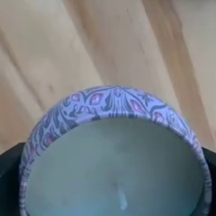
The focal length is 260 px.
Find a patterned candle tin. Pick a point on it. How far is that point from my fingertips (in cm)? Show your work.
Where the fingertips would meet: at (111, 151), depth ~ 10.9 cm
Patterned candle tin: at (114, 180), depth ~ 8.8 cm
Forward = object depth - fingertip depth = 8.8 - 10.9 = -2.1 cm
Right of the fingertips ~ -0.1 cm
Down from the fingertips ~ 0.6 cm
Total distance = sqrt(forward**2 + right**2 + down**2) = sqrt((-2.1)**2 + (-0.1)**2 + 0.6**2) = 2.2 cm
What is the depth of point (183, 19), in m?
0.166
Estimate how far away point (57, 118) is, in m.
0.080
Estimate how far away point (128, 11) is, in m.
0.161
